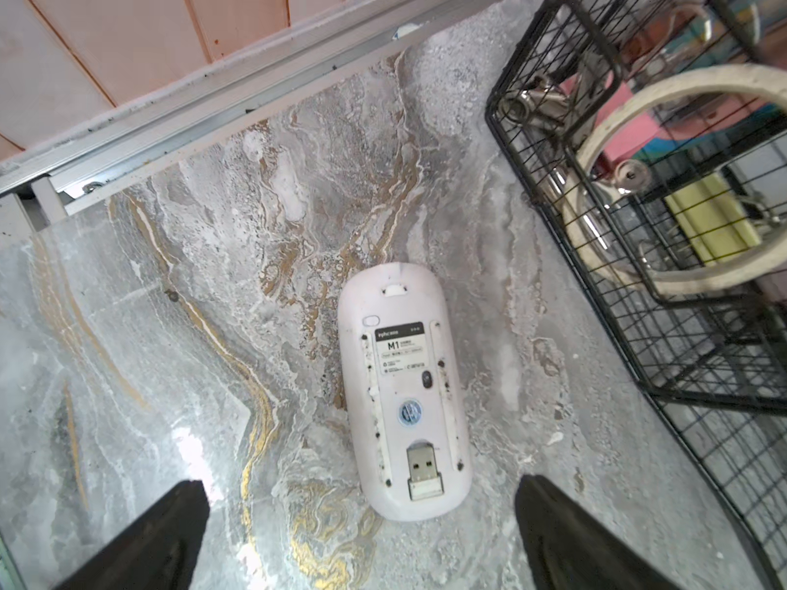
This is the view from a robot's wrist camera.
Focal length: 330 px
<question>Which way to the white mouse near [397, 351] from the tool tip, left or right?</question>
<answer>right</answer>
<question>Estimate how much forward motion is left before the fingertips draw even with the white mouse near [397, 351]. (in cm) A rough figure will do.</question>
<answer>6</answer>
